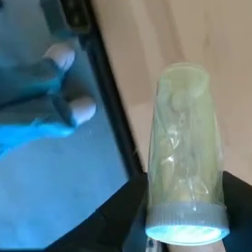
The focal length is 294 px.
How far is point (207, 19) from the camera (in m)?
0.321
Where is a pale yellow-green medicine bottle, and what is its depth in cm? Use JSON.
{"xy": [185, 157], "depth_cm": 9.5}
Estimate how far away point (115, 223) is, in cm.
6.6
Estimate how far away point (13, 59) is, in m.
1.436
